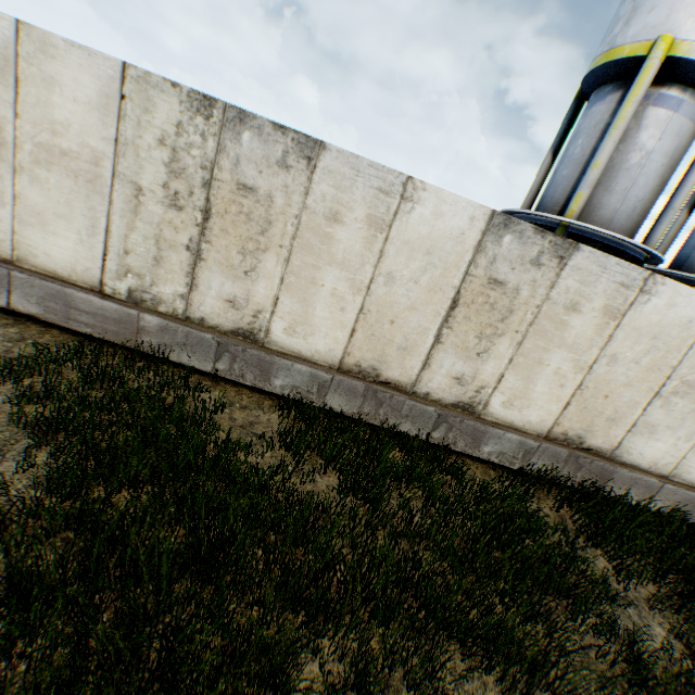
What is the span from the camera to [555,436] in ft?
19.2

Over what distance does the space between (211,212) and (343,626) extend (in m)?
4.83

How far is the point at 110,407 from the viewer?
4.05 m

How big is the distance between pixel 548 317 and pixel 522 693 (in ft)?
14.1

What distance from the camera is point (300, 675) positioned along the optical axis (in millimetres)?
2521

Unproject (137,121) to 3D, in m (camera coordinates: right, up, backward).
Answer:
(-2.63, 2.84, -4.35)

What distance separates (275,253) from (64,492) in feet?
11.5

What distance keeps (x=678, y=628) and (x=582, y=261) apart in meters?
4.56

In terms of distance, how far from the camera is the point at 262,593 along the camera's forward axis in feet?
9.66

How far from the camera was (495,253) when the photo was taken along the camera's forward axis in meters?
4.84

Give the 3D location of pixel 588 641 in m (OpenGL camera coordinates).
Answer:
(2.50, -3.05, -3.61)

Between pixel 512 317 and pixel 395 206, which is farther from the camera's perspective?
pixel 512 317

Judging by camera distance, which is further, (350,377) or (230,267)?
(350,377)

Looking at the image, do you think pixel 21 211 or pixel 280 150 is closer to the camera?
pixel 280 150

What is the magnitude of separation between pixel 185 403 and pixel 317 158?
140 inches

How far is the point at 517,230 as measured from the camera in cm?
474

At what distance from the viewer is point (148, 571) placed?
266 cm

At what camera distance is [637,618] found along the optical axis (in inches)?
162

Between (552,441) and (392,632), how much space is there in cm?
452

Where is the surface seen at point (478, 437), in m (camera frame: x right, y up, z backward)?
(2.20, -1.50, -5.83)

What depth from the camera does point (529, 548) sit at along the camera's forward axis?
13.1 feet
